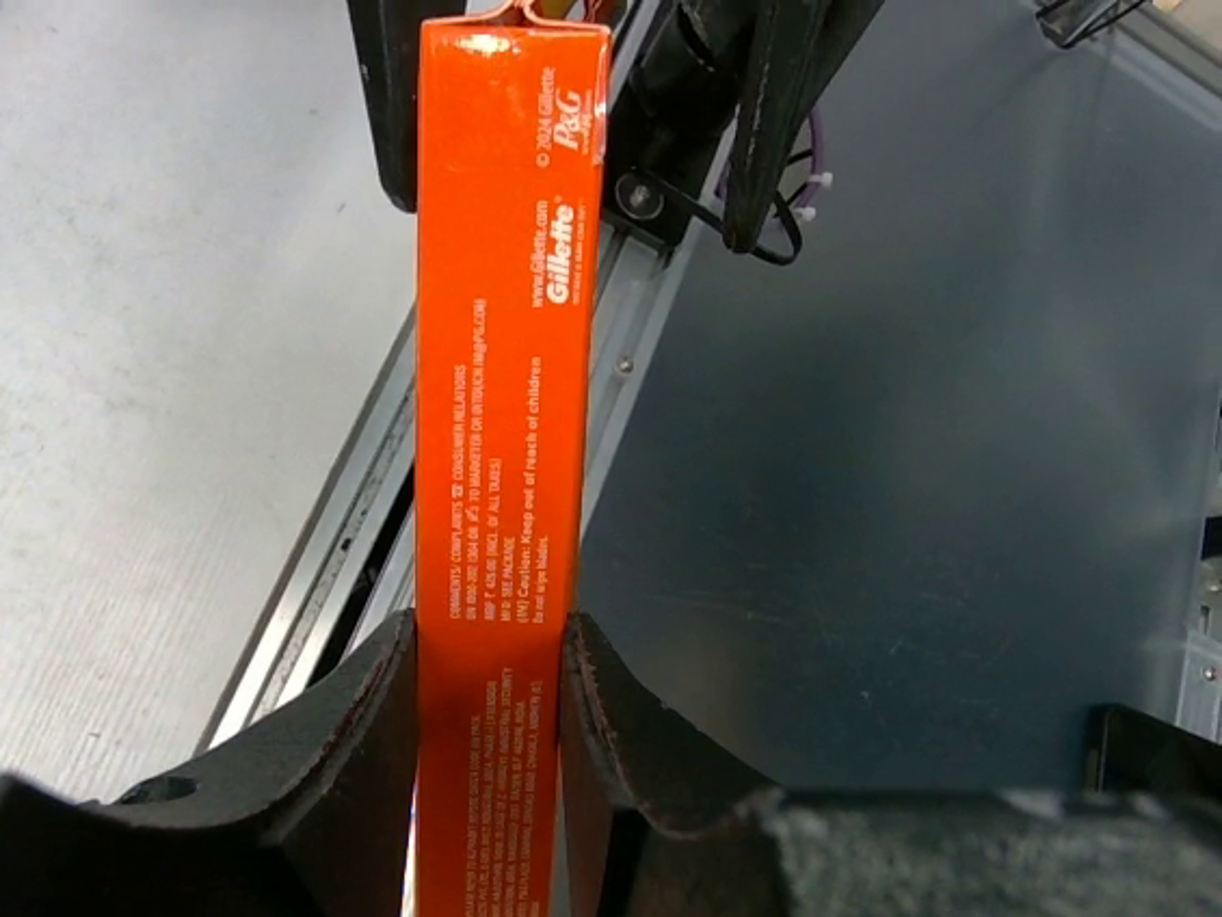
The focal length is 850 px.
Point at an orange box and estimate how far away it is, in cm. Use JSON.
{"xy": [513, 81], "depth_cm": 10.9}
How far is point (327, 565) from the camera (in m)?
0.41
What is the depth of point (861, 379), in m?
0.53
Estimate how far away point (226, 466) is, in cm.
40.7
